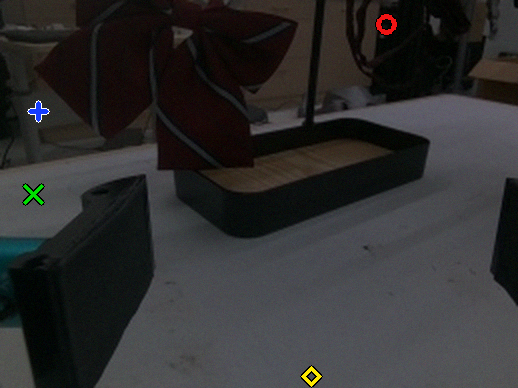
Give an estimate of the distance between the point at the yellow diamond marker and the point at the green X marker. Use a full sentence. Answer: The estimated distance from the point at the green X marker to the point at the yellow diamond marker is 0.25 m.
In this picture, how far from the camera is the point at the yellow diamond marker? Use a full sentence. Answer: The point at the yellow diamond marker appears at a camera distance of 0.17 m.
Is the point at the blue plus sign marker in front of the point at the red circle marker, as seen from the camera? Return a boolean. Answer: True
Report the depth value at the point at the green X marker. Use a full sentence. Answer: The point at the green X marker sits 0.32 m from the camera.
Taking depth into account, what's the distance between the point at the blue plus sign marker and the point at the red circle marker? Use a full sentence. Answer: The point at the blue plus sign marker and the point at the red circle marker sit about 2.75 m from each other.
